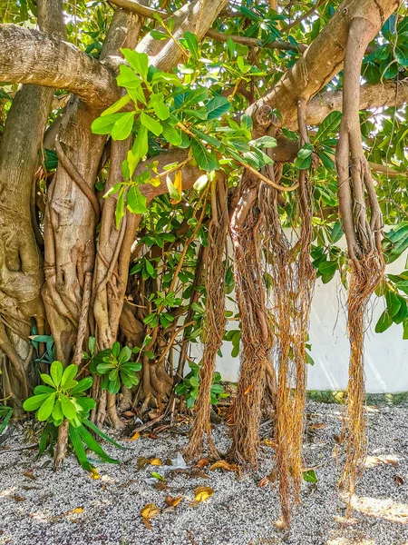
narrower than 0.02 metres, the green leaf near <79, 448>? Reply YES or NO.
NO.

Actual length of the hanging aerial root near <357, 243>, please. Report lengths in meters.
1.83

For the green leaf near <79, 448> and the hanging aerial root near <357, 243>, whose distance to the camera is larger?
green leaf

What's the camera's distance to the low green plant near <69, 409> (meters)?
2.42

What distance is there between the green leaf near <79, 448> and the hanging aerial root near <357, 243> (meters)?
1.49

